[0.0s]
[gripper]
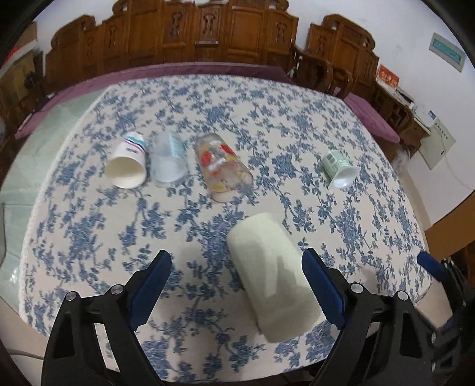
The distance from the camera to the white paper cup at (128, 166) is 9.5 in.
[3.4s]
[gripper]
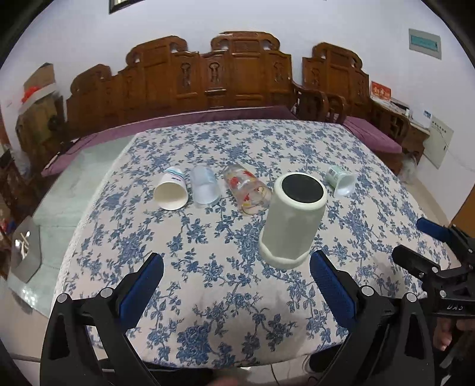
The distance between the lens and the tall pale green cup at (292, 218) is 8.0 in.
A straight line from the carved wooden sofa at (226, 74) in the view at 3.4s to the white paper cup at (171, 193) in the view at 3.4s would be 47.8 in long.
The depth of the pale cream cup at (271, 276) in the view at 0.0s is 6.7 in.
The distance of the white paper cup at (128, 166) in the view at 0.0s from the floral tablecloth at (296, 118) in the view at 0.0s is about 16.9 in.
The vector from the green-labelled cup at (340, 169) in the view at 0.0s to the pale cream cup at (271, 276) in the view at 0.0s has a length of 9.2 in.
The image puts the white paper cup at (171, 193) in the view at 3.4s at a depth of 13.9 in.
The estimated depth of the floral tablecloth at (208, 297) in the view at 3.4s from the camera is 9.6 in.
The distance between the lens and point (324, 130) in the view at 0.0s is 17.5 in.
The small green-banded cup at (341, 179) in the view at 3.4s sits 14.5 in from the camera.
